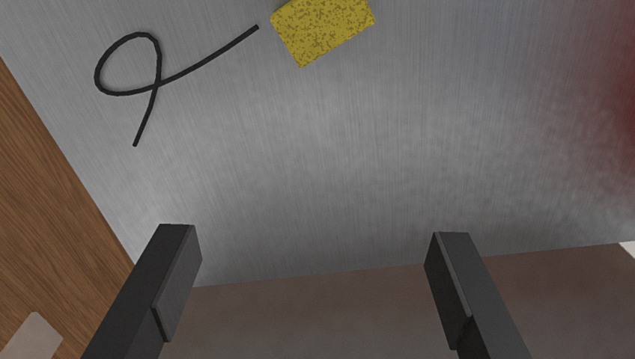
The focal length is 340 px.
**On which side, left or right, of the fingers is the spot at (287, 203)?
Options: left | right**
left

**On which side, left or right, of the fingers is the spot at (26, 47)?
Options: right | left**
left

**On which side, left or right, of the fingers is the spot at (367, 234)?
Options: left | right**
right

**how far forward must the claw go to be level with the sponge
Options: 52.1 cm | 28.1 cm | 15.2 cm**
28.1 cm

